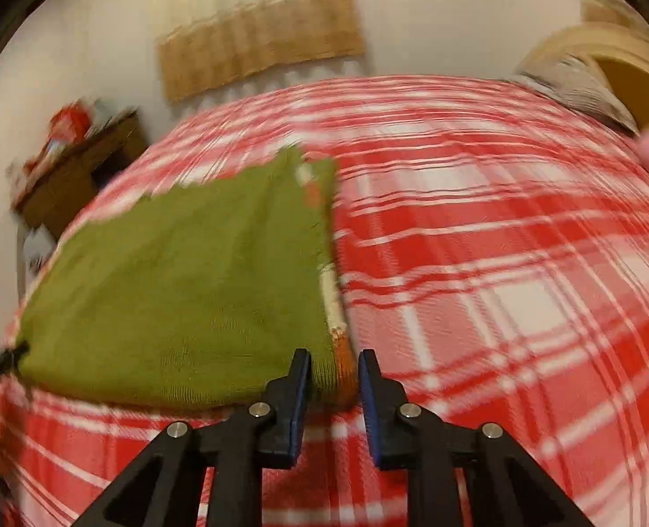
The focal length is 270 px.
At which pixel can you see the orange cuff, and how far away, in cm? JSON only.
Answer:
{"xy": [346, 372], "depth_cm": 11.0}

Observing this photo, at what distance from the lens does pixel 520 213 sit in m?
0.20

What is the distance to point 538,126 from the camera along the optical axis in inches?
14.89

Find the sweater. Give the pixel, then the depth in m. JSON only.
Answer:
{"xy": [189, 292], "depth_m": 0.158}

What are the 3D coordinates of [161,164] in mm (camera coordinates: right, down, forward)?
(-353, -223, 493)

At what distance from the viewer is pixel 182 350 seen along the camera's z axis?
0.13 meters

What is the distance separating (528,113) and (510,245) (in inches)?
23.04

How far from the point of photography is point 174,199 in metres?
0.30

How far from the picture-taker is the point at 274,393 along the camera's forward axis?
3.20 inches

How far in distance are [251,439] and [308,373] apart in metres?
0.04

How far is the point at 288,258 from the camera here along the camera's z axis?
0.16 m

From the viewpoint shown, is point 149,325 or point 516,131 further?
point 516,131

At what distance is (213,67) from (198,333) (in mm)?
2067

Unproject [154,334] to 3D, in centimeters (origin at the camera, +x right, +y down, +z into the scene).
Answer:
(-10.2, 4.0, 13.7)

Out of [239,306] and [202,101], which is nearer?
[239,306]

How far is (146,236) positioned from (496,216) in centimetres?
33.4

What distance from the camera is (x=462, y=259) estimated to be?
16.9 centimetres

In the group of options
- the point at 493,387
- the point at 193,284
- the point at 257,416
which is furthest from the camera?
the point at 193,284

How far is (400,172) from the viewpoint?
0.880 ft
